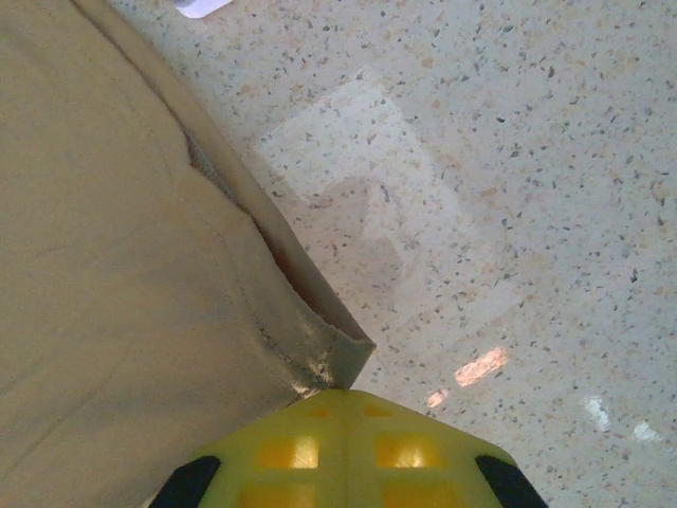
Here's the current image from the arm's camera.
The point at (x=133, y=175) appears at a camera distance of 14.1 centimetres.
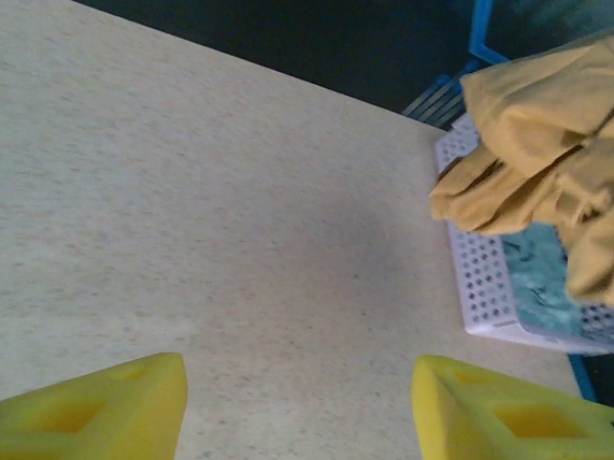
The point at (x=189, y=132) appears at a camera distance of 44.4 centimetres.
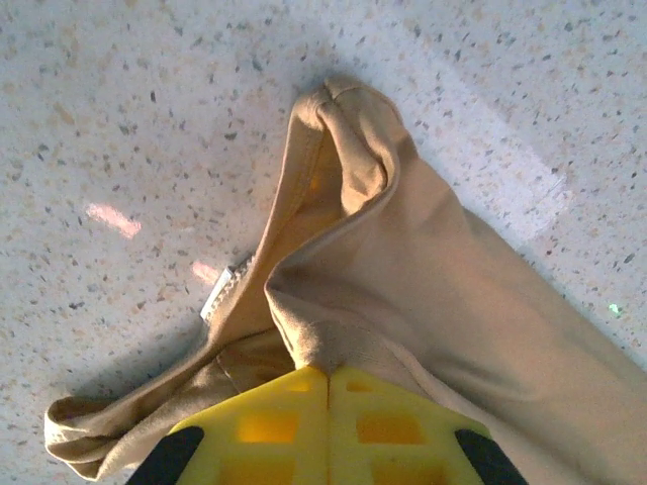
The point at (x=298, y=259) appears at a camera distance of 14.5 centimetres.
